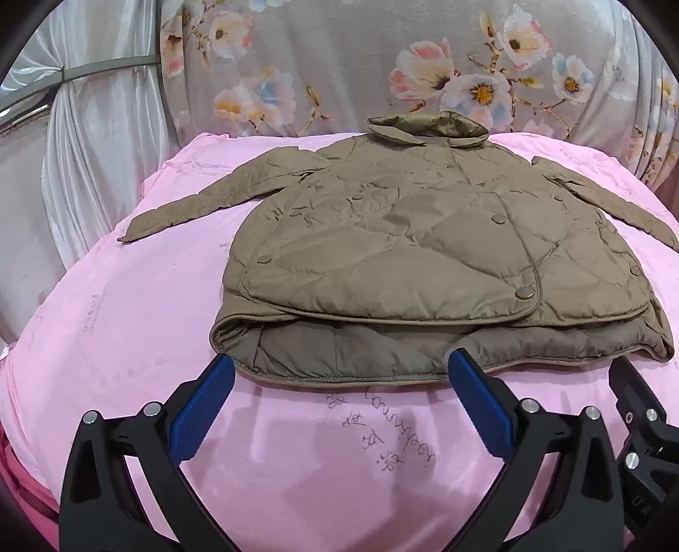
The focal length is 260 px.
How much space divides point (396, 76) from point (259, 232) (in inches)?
22.56

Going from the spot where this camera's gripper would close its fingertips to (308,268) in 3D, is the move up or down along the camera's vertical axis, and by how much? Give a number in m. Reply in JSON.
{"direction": "up", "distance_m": 0.041}

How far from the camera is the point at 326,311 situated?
0.156 meters

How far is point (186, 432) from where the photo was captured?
6.3 cm

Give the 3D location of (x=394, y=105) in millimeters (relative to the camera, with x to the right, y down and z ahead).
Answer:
(145, -457, 577)

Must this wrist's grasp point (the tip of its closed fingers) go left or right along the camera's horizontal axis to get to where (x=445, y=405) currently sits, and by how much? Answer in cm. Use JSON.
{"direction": "right", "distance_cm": 6.0}

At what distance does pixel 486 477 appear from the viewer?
0.089 meters

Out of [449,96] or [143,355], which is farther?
[449,96]

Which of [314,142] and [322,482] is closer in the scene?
[322,482]

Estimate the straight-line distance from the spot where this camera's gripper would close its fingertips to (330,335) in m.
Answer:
0.023

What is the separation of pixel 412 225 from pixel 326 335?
118 mm

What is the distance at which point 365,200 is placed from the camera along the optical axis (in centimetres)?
28.8

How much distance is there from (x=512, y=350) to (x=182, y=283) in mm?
302

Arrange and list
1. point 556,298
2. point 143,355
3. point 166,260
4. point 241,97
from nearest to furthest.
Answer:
point 556,298
point 143,355
point 166,260
point 241,97

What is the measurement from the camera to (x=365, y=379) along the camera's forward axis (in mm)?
133

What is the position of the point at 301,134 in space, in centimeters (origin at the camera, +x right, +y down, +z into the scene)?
(-11.0, -41.7, 68.3)

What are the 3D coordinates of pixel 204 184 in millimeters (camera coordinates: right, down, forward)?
(-282, -192, 472)

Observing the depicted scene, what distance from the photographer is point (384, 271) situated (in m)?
0.167

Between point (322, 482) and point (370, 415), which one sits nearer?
point (322, 482)

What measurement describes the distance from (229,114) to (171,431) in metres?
0.862

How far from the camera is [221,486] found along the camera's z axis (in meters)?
0.100

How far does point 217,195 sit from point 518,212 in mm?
455

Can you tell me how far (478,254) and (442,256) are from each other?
27 mm

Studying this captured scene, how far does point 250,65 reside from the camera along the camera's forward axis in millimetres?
522

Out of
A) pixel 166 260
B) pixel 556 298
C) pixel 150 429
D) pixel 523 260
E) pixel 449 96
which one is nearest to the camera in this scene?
pixel 150 429

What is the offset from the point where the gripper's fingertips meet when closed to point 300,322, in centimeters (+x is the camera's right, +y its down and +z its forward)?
(-2.4, -0.6, 3.1)

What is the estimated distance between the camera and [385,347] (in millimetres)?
140
